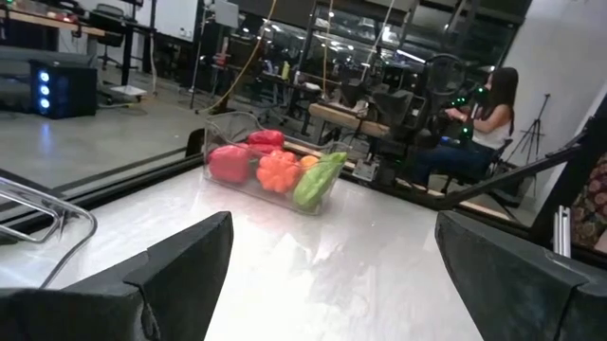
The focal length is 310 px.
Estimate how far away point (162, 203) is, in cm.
45.3
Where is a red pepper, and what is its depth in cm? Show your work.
Pixel: (229, 157)
Edges: (209, 163), (248, 163)
Size in pixels = 248 − 209 = 39 px
Physical size ≈ 7.2 cm
Depth = focal length × physical size ÷ size in pixels = 310 × 7.2 ÷ 39 = 57.2 cm
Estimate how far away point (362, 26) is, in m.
4.574
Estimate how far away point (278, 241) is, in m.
0.441
